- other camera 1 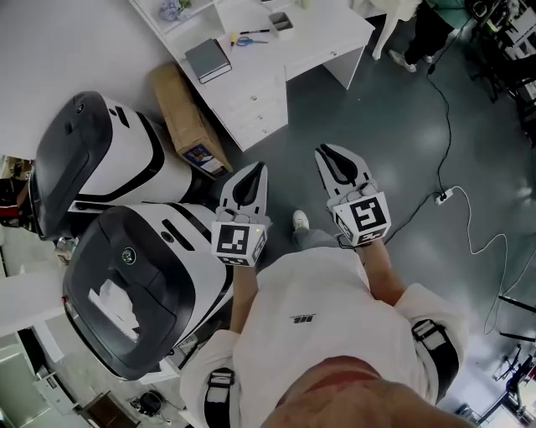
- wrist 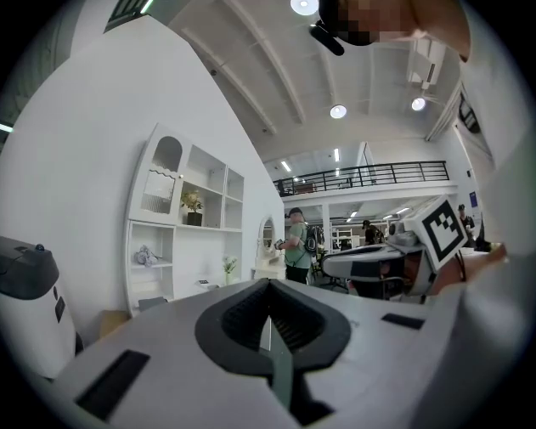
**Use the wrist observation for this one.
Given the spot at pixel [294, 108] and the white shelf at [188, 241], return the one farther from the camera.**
Looks like the spot at pixel [294, 108].

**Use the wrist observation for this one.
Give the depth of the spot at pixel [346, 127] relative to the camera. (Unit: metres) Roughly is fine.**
I'd say 4.2 m.

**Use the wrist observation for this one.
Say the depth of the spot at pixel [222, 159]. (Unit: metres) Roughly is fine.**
I'd say 1.5 m.

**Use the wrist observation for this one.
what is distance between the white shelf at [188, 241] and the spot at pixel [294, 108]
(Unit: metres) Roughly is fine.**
roughly 6.0 m

